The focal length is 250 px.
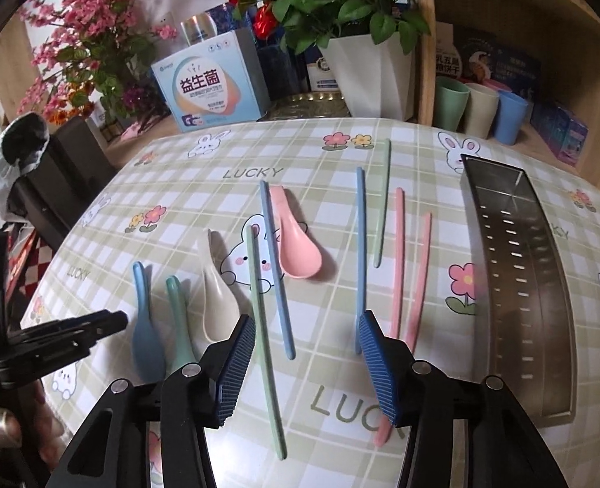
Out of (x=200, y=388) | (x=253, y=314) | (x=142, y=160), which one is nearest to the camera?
(x=200, y=388)

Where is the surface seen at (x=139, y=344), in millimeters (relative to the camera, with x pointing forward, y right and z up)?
(200, -159, -96)

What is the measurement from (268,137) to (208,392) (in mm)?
426

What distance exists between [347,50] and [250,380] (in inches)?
17.07

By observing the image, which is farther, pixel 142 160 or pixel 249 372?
pixel 142 160

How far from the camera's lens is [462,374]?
146mm

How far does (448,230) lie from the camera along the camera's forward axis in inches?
9.13

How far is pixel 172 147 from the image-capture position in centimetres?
50.3

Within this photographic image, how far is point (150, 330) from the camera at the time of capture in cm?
21.1

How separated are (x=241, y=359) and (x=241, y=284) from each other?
14.7 cm

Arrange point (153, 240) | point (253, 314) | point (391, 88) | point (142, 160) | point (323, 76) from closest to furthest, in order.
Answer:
point (253, 314)
point (153, 240)
point (391, 88)
point (142, 160)
point (323, 76)

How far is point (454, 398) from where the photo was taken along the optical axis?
2.27 inches

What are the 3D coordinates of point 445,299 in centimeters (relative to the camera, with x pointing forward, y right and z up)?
(18.8, 12.4, -4.5)

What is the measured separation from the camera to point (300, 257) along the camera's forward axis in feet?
0.754

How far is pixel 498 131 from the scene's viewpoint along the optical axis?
1.167ft

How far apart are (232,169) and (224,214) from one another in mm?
102

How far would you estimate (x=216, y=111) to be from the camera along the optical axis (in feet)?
1.827

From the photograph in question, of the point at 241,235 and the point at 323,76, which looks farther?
the point at 323,76

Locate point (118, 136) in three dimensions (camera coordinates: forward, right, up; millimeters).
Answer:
(927, -881, 536)

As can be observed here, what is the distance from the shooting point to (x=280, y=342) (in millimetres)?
193

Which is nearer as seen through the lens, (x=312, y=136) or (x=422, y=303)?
(x=422, y=303)

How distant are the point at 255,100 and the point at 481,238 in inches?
20.98

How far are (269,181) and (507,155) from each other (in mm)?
387
